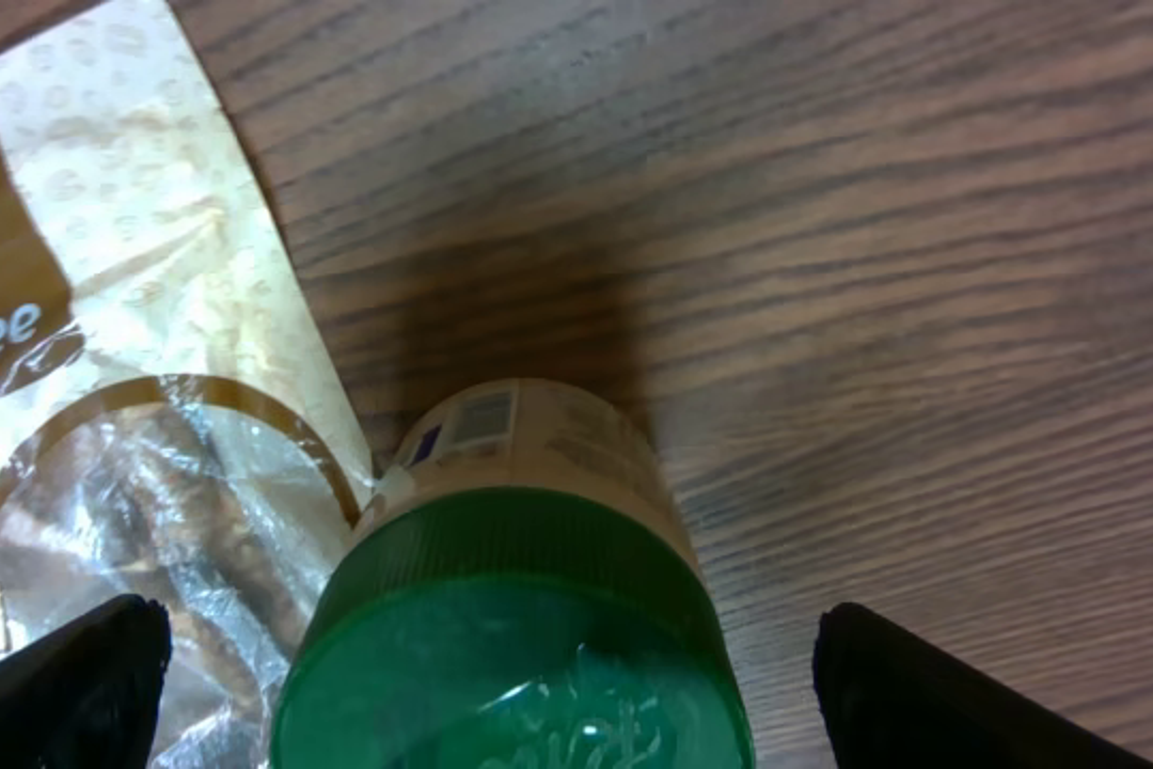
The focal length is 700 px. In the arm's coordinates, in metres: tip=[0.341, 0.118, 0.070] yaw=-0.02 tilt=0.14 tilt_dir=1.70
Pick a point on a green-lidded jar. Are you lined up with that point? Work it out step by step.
Green-lidded jar: at (513, 650)
Where the gripper would land: (502, 636)
Offset right in the picture ≈ 0.002 m
Offset up in the picture ≈ 0.008 m, ignoring height (the point only appears below the landing spot because of the viewpoint)
Picture right, in the arm's axes = (cos(yaw), sin(yaw)) = (cos(-0.02), sin(-0.02)) = (1.000, -0.020)
Picture up, in the arm's axes = (-sin(yaw), cos(yaw)) = (0.020, 1.000)
Move = offset right * picture right + offset up * picture up = 0.002 * (1.000, -0.020) + 0.008 * (0.020, 1.000) = (0.002, 0.008) m
New position = tip + move = (0.341, 0.118) + (0.002, 0.008) = (0.343, 0.126) m
Length of the move = sqrt(0.002^2 + 0.008^2) = 0.008 m
Lined up (within 0.02 m)? 0.008 < 0.02, so yes
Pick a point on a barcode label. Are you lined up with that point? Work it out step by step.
Barcode label: at (483, 415)
Where the gripper would land: (502, 636)
Offset right in the picture ≈ -0.005 m
Offset up in the picture ≈ 0.016 m
Picture right, in the arm's axes = (cos(yaw), sin(yaw)) = (cos(-0.02), sin(-0.02)) = (1.000, -0.020)
Picture up, in the arm's axes = (-sin(yaw), cos(yaw)) = (0.020, 1.000)
Move = offset right * picture right + offset up * picture up = -0.005 * (1.000, -0.020) + 0.016 * (0.020, 1.000) = (-0.005, 0.016) m
New position = tip + move = (0.341, 0.118) + (-0.005, 0.016) = (0.336, 0.134) m
Length of the move = sqrt((-0.005)^2 + 0.016^2) = 0.017 m
Lined up (within 0.02 m)? 0.017 < 0.02, so yes
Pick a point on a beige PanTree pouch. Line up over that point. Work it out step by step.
Beige PanTree pouch: at (95, 438)
Where the gripper would land: (502, 636)
Offset right in the picture ≈ -0.088 m
Offset up in the picture ≈ 0.007 m
Picture right, in the arm's axes = (cos(yaw), sin(yaw)) = (cos(-0.02), sin(-0.02)) = (1.000, -0.020)
Picture up, in the arm's axes = (-sin(yaw), cos(yaw)) = (0.020, 1.000)
Move = offset right * picture right + offset up * picture up = -0.088 * (1.000, -0.020) + 0.007 * (0.020, 1.000) = (-0.088, 0.009) m
New position = tip + move = (0.341, 0.118) + (-0.088, 0.009) = (0.253, 0.127) m
Length of the move = sqrt((-0.088)^2 + 0.009^2) = 0.088 m
Lined up before the move (within 0.02 m)? 0.088 >= 0.02, so no
